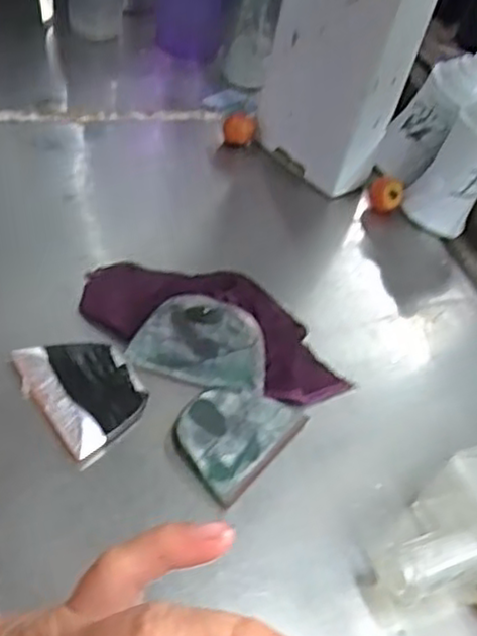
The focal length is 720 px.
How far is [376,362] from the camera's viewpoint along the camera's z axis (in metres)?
0.50

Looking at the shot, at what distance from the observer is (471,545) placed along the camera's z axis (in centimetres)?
36.0

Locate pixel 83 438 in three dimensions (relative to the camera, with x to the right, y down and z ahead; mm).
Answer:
(-86, 67, 388)

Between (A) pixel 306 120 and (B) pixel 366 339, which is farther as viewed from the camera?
(A) pixel 306 120

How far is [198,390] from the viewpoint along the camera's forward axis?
0.44 meters

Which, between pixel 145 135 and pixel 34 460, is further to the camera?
pixel 145 135

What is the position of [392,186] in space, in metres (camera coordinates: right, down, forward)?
(0.125, -0.106, 0.619)

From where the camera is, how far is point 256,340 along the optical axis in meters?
0.45

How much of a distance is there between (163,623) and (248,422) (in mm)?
243

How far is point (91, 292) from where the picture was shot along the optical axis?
48.2 cm

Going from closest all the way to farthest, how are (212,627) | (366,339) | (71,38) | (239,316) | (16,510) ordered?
(212,627)
(16,510)
(239,316)
(366,339)
(71,38)

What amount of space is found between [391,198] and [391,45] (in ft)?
0.38

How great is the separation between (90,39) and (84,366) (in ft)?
1.47

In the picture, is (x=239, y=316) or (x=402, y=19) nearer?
(x=239, y=316)

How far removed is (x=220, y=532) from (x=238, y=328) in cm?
25.3

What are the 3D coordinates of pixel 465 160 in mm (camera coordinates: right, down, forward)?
(174, -120, 592)

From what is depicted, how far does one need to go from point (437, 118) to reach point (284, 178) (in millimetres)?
132

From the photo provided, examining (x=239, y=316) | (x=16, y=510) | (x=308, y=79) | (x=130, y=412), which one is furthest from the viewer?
(x=308, y=79)

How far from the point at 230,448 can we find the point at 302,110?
1.090ft

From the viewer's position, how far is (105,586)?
0.683 ft

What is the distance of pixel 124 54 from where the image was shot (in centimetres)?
75.4

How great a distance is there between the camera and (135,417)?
41.2 centimetres

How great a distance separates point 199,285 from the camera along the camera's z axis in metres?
0.48
